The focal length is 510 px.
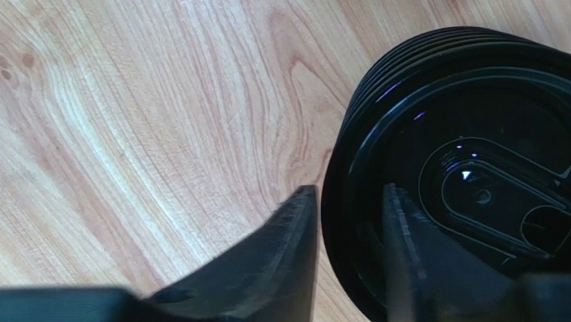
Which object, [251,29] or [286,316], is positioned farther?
[251,29]

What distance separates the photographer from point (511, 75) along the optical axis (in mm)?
128

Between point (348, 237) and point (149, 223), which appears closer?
point (348, 237)

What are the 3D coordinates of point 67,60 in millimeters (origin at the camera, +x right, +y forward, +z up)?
(-89, 221, 42)

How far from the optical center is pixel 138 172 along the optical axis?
0.755 ft

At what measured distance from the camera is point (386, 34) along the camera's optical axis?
8.03 inches

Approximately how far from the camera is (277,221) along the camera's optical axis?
11.4 centimetres

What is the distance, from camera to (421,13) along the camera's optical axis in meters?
0.20

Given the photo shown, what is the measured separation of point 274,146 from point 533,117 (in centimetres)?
11.0

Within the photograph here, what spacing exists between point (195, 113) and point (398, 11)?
94 mm

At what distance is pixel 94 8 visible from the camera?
0.21m

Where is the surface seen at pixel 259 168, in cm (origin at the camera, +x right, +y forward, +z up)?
(-1.0, 22.4, -0.3)

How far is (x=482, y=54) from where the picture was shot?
12.8 cm

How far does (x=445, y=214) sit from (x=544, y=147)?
3.5 centimetres

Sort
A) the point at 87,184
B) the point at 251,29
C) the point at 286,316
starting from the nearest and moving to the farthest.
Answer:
the point at 286,316
the point at 251,29
the point at 87,184

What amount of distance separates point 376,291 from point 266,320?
0.08 m

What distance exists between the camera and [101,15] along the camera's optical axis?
215 mm

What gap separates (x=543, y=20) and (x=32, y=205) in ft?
0.76

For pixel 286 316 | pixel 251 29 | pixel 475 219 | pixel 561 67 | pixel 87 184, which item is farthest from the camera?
pixel 87 184

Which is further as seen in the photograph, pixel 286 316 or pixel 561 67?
pixel 561 67

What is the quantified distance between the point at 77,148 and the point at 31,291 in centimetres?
20.6

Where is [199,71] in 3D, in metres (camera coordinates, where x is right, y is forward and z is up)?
(-0.034, 0.216, 0.037)

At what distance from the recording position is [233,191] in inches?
8.98
